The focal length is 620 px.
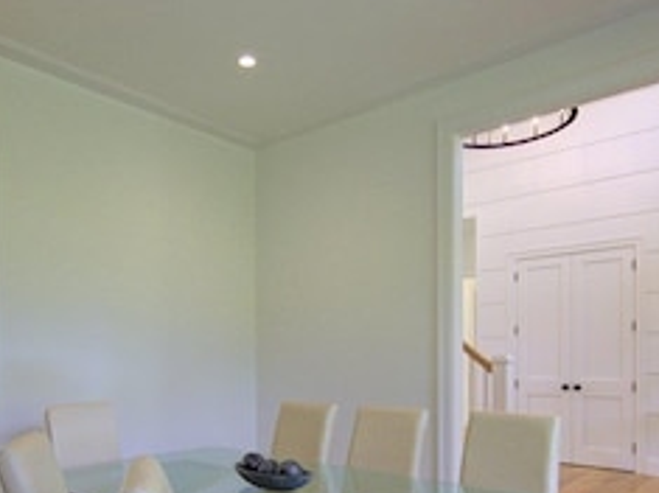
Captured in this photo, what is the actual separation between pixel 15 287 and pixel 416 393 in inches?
97.2

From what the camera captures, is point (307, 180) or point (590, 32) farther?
point (307, 180)

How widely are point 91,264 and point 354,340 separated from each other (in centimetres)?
179

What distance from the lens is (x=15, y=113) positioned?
3.54 meters

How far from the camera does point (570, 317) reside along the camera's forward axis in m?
6.46

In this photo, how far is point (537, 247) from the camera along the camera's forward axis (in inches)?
268

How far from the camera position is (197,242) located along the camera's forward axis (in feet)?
14.8

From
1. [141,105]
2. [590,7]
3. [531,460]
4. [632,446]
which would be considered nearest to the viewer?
[531,460]

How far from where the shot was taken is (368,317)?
165 inches

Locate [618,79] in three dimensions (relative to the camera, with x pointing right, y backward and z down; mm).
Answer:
(1361, -3352, -728)

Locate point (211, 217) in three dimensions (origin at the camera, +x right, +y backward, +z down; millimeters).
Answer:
(-901, -4658, -147)

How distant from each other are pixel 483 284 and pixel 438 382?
3.47 meters

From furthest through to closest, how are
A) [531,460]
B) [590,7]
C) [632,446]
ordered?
[632,446]
[590,7]
[531,460]

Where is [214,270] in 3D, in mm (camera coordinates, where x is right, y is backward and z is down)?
(-881, -4598, 239)

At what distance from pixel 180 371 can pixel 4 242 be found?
1.44 metres

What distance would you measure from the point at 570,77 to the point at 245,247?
8.13ft

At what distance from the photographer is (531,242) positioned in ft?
22.5

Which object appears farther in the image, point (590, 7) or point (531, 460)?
point (590, 7)

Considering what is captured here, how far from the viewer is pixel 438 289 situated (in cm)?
390

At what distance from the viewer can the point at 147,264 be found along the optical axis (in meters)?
4.11

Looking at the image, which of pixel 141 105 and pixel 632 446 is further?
pixel 632 446

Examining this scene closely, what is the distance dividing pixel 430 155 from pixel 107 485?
2.74 metres

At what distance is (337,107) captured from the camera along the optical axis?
437 centimetres
